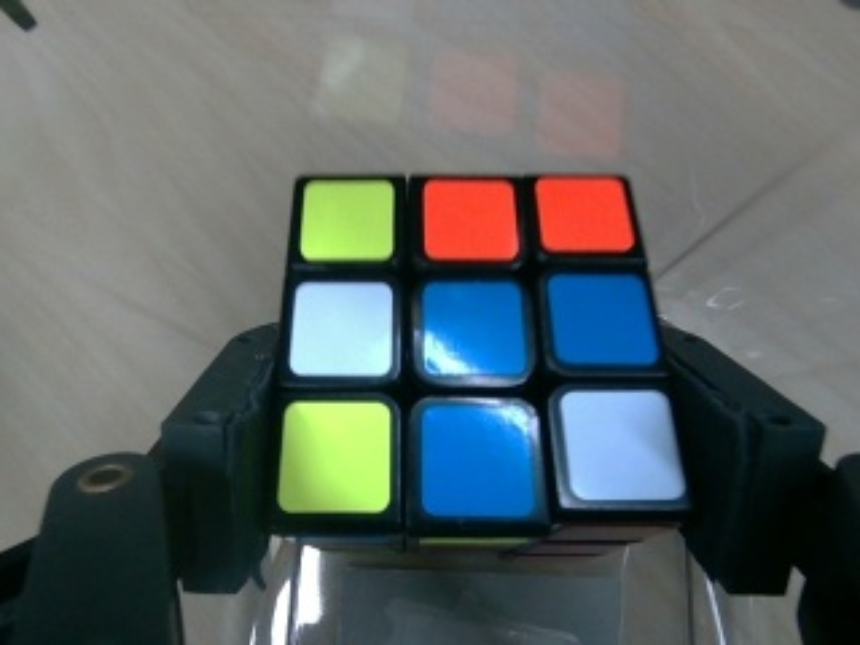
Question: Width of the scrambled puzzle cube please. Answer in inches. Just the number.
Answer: 2.1

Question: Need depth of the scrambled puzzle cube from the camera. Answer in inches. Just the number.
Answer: 3.2

